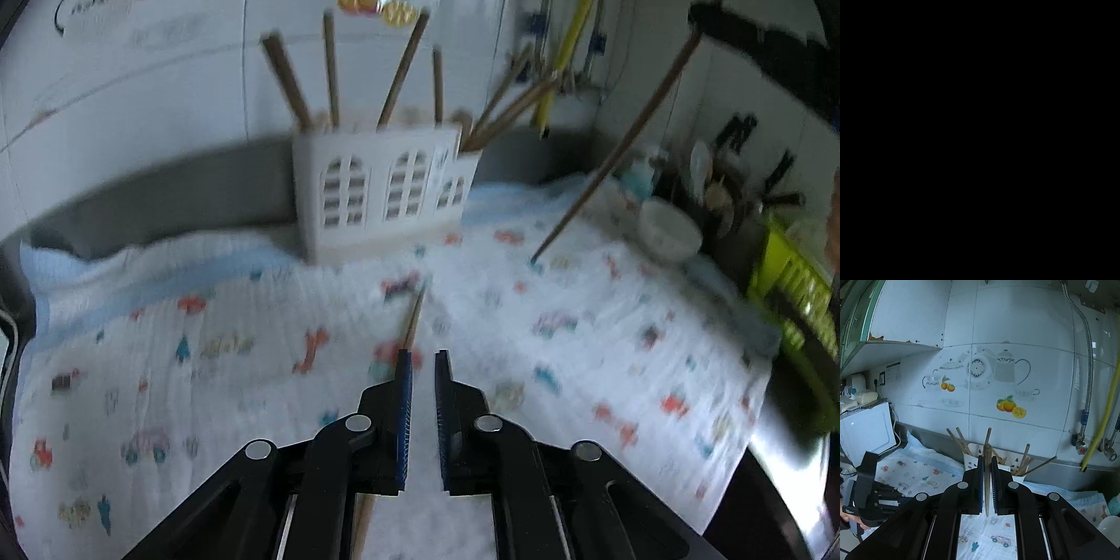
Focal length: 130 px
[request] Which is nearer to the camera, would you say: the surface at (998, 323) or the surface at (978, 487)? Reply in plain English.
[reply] Out of the surface at (998, 323) and the surface at (978, 487), closest to the camera is the surface at (978, 487).
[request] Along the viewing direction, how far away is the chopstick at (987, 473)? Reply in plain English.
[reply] Judging by eye, the chopstick at (987, 473) is 4.6 inches from the camera.
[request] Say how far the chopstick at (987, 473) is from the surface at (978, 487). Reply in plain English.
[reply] The straight-line distance between the chopstick at (987, 473) and the surface at (978, 487) is 1.6 inches.
